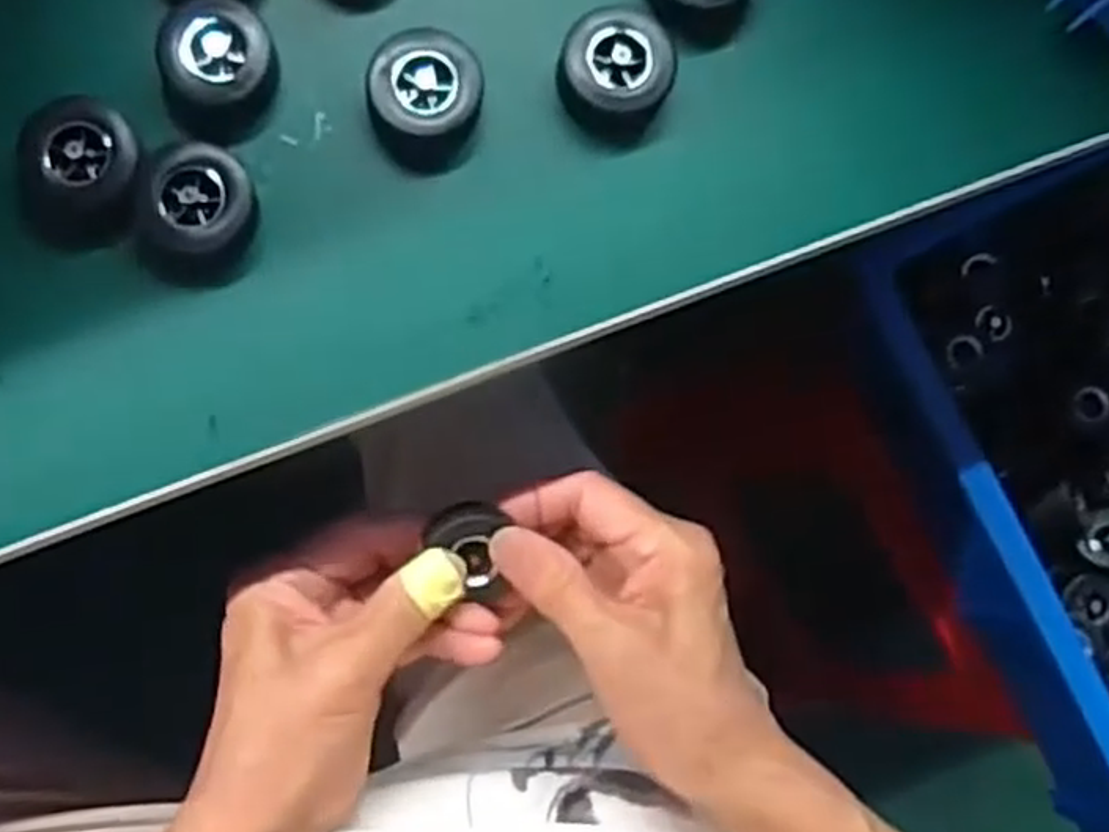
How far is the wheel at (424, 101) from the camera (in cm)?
34.2
